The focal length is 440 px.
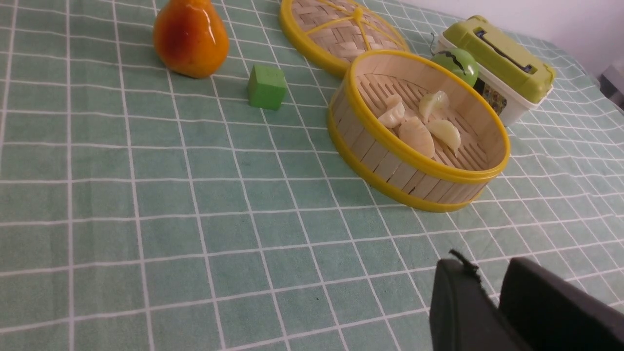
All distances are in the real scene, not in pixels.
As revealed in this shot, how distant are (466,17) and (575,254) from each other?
2.175 feet

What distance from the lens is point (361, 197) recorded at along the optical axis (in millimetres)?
495

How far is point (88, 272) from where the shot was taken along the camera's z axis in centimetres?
32.3

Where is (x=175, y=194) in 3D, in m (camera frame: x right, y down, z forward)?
(-0.126, 0.012, 0.397)

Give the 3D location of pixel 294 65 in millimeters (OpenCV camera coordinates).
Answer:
(-30, -164, 619)

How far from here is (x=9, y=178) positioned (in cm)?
34.6

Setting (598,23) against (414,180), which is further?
(598,23)

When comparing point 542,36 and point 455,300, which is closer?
point 455,300

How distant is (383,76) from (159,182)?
1.163 ft

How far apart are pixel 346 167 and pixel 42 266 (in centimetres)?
31.6

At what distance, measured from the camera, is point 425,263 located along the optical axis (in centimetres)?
47.5

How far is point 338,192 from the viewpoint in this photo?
0.486 metres

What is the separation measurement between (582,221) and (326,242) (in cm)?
46.4

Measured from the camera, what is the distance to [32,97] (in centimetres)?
40.4

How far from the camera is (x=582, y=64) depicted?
4.257 feet

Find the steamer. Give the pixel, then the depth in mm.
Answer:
(390, 160), 472 mm

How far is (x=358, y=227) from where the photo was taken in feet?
1.530

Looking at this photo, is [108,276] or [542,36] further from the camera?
[542,36]
